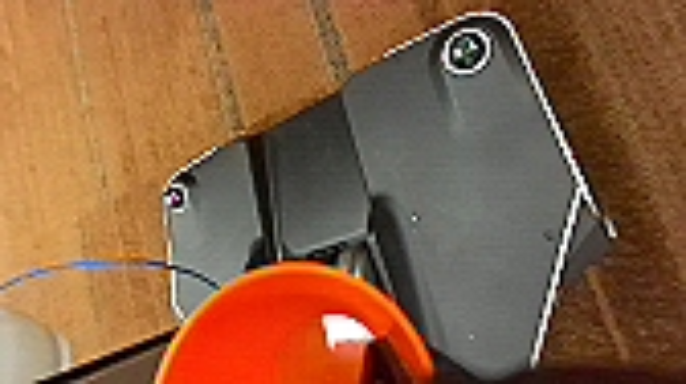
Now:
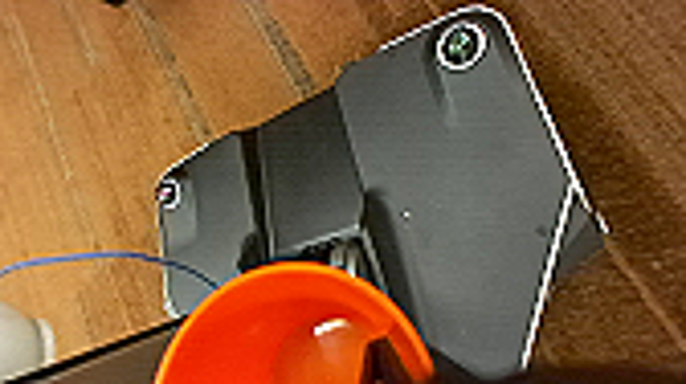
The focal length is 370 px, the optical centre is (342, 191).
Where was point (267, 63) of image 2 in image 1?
[305, 35]
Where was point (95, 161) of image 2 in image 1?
[116, 96]
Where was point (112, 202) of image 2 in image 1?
[127, 141]
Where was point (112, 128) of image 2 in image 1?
[137, 67]
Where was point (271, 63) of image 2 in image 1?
[309, 36]
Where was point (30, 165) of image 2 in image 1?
[51, 85]
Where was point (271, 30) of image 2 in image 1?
[316, 1]
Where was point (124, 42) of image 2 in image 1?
out of view
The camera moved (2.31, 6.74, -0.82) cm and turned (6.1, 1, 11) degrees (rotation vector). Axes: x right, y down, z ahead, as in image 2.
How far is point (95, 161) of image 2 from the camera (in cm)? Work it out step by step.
Match in image 1: (116, 96)
Lens distortion: small
Corrected for the turn = (116, 96) rotated by (-6.1, -1, -11) degrees = (100, 181)
Parallax in y = 181 − 161 = 20 px
Pixels from centre = 181 − 191 = -10 px
Depth = (focal length × move down − pixels from centre × move ahead) / parallax = (370 × 6.74 − (-10) × (-0.82)) / 20 = (2493.8 − 8.2) / 20 = 2485.6 / 20 = 124.3 cm
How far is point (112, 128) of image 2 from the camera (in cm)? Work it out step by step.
Match in image 1: (137, 67)
Lens distortion: small
Corrected for the turn = (137, 67) rotated by (-6.1, -1, -11) degrees = (118, 149)
Parallax in y = 149 − 128 = 21 px
Pixels from centre = 149 − 191 = -42 px
Depth = (focal length × move down − pixels from centre × move ahead) / parallax = (370 × 6.74 − (-42) × (-0.82)) / 21 = (2493.8 − 34.44) / 21 = 2459.36 / 21 = 117.1 cm
